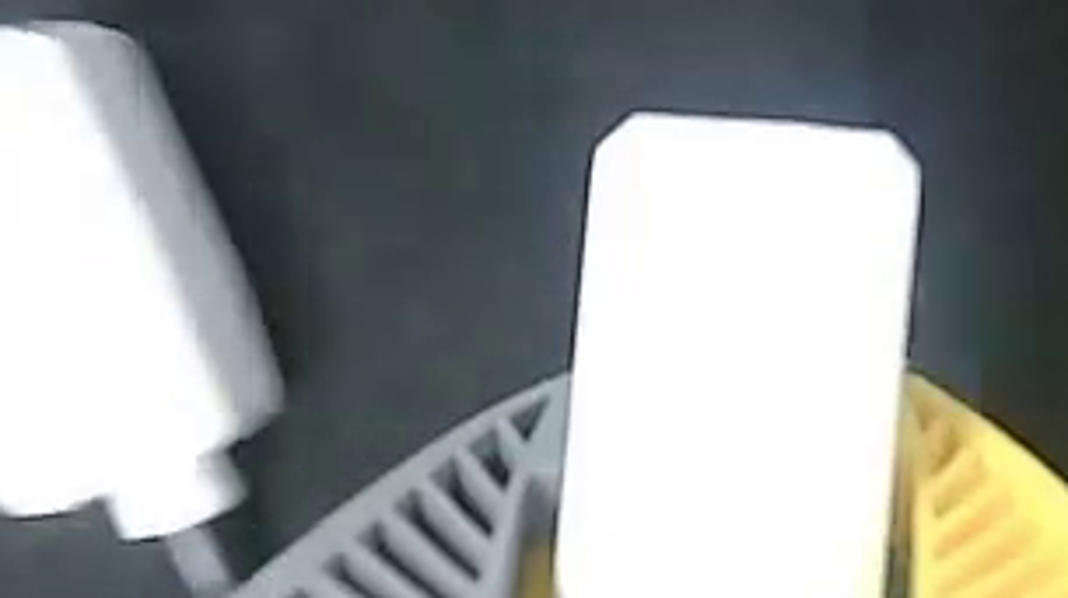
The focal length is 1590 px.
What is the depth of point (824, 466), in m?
0.110
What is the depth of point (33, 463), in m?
0.167
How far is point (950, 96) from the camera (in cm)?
16.9
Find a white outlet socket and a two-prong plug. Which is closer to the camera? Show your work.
White outlet socket: pixel (740, 274), depth ≈ 11.0 cm
Two-prong plug: pixel (29, 267), depth ≈ 16.2 cm
Comparison: 11.0 < 16.2
Closer to the camera: white outlet socket
